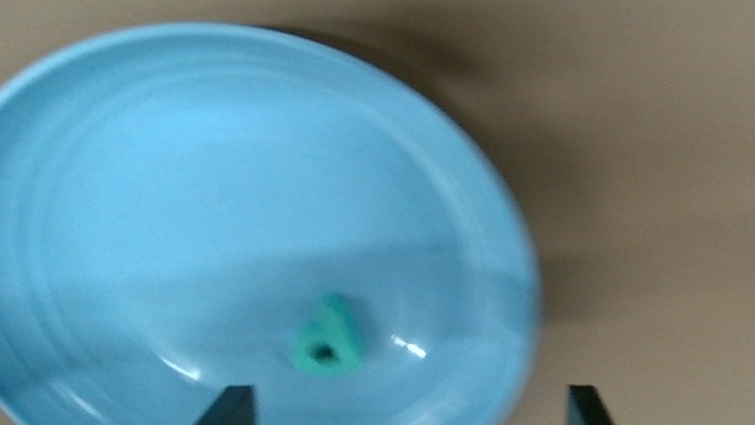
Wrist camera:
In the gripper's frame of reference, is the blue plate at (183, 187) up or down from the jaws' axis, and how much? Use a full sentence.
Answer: In the end effector frame, the vertical misalignment between the approach axis and the blue plate is 0.057 m up.
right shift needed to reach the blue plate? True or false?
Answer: false
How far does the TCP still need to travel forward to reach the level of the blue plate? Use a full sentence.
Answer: The blue plate lies ahead of the gripper tips, along the gripper axis, by 0.040 m.
